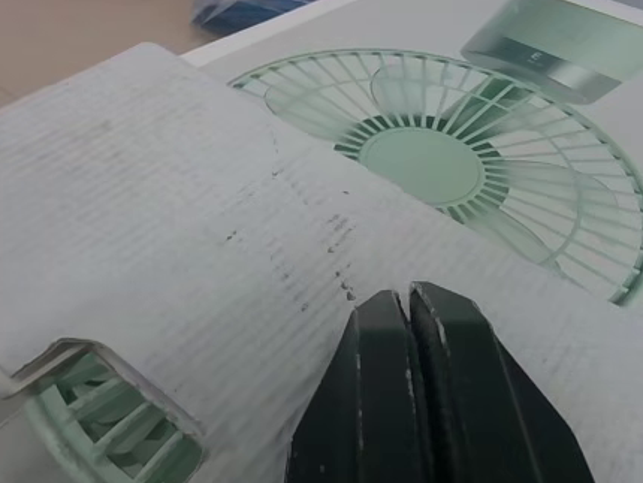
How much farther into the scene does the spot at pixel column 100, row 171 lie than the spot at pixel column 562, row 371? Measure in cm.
2.9
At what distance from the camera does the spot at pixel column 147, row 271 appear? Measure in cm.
10.7
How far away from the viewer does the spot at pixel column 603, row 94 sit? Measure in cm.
16.6
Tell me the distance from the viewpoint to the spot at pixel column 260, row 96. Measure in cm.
15.4
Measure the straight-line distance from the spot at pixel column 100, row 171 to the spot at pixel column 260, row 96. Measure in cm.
4.8
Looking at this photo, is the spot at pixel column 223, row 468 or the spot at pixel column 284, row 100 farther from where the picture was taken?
spot at pixel column 284, row 100
